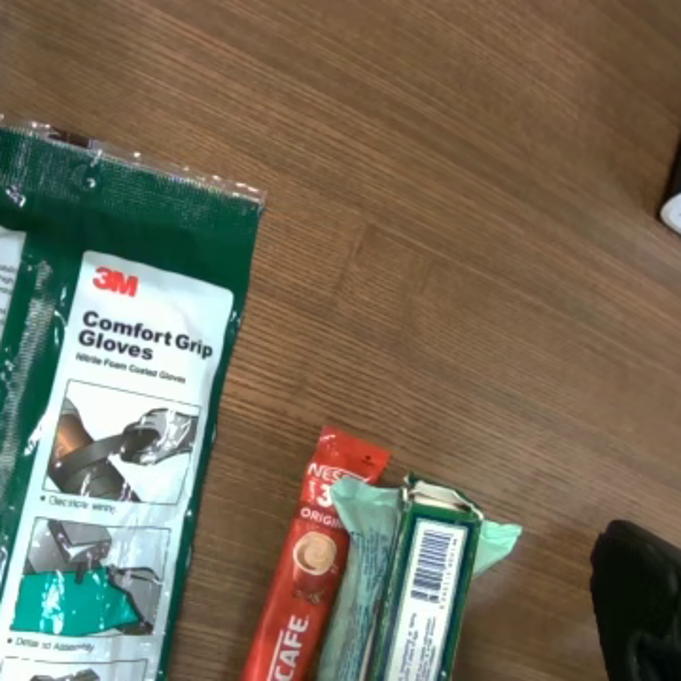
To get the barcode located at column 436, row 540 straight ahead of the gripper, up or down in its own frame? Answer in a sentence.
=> In gripper coordinates, pointing straight at the barcode located at column 436, row 540 requires the gripper to move down.
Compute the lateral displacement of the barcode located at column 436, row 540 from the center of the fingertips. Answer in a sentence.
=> Compared with the fingertips, the barcode located at column 436, row 540 sits off to the side by 2.0 in right.
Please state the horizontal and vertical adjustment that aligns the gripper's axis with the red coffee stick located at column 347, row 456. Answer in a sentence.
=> The sideways and vertical offset from the gripper's axis to the red coffee stick located at column 347, row 456 is 1.1 in right and 3.3 in down.
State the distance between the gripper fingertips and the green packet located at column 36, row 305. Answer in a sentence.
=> The Euclidean distance from the gripper fingertips to the green packet located at column 36, row 305 is 5.9 in.
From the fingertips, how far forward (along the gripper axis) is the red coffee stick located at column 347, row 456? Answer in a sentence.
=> Moving straight along its axis, the tool tip reaches the level of the red coffee stick located at column 347, row 456 after 5.4 in.
